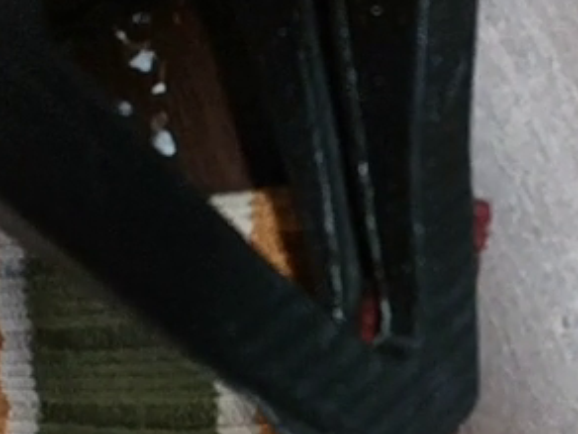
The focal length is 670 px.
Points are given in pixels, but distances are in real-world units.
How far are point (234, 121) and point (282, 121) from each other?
0.027 m

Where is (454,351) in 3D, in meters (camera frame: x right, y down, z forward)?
(0.019, 0.015, 0.074)

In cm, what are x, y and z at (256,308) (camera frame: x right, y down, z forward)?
(-0.3, 0.8, 5.7)

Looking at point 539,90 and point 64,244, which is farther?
point 539,90

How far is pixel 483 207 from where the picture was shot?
0.091 m

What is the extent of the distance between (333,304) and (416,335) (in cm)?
1.1

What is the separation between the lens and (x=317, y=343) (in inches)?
2.44

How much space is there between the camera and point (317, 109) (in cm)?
7.4

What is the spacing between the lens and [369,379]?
6.7 cm

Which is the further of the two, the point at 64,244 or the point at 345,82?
the point at 345,82

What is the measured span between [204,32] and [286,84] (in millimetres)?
37

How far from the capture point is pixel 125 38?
10.9cm

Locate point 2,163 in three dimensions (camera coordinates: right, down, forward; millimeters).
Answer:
(-17, -3, 38)

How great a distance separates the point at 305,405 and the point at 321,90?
1.36 inches

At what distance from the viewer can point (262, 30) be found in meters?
0.077

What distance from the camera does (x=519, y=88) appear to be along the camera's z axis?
10.0cm

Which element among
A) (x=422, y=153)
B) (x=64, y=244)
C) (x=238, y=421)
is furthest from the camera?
(x=238, y=421)

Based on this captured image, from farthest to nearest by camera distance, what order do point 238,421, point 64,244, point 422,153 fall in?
point 238,421 → point 422,153 → point 64,244

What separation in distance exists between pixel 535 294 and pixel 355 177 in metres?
0.041

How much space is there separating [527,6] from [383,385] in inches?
2.68

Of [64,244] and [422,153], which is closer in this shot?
[64,244]

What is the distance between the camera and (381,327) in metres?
0.075

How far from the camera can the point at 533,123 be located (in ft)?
0.324
